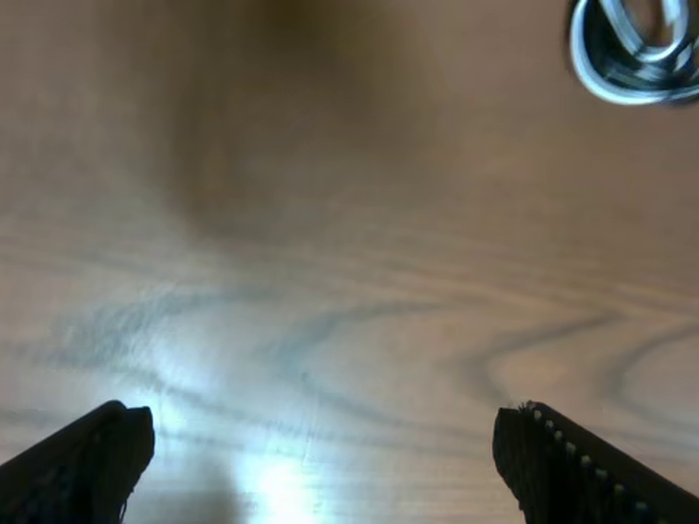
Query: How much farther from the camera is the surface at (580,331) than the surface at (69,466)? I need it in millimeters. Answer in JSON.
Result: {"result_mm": 224}
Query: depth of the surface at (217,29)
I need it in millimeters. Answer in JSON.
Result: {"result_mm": 224}
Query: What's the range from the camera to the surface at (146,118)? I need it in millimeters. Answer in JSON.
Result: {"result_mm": 221}
